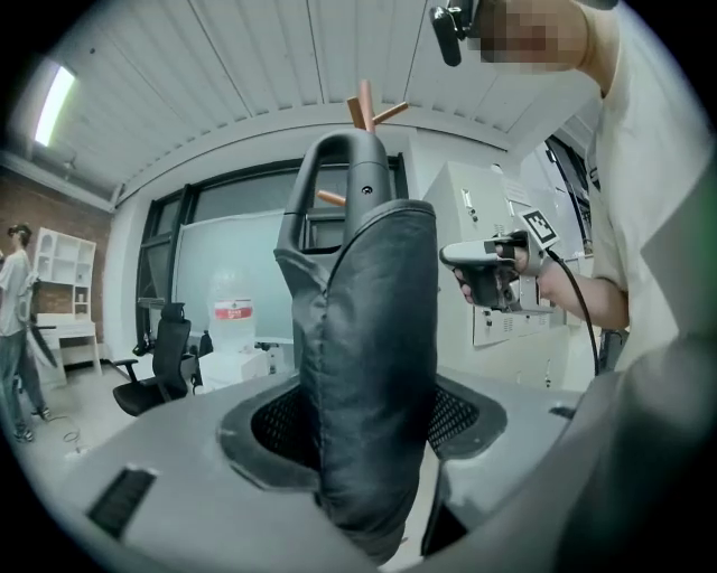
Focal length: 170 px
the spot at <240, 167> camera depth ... 1.45 metres
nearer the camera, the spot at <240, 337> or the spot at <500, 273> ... the spot at <500, 273>
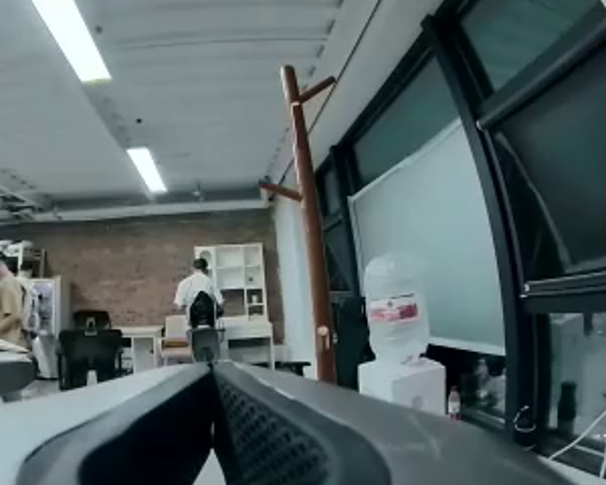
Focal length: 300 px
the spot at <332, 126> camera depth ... 2.80 metres
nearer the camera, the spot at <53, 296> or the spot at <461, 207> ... the spot at <461, 207>
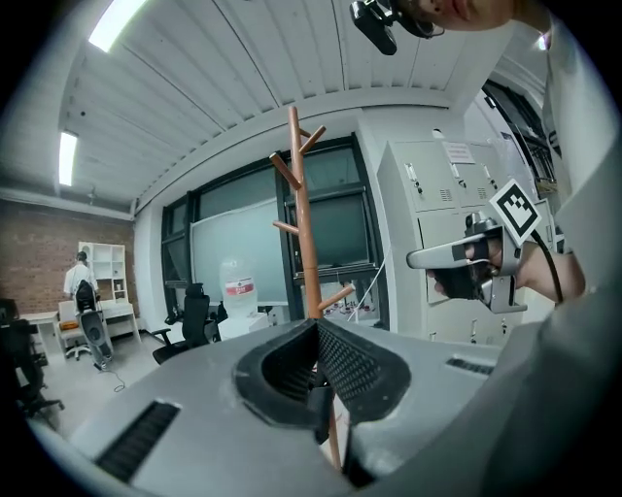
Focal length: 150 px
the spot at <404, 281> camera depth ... 0.84 metres
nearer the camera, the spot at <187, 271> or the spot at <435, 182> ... the spot at <435, 182>
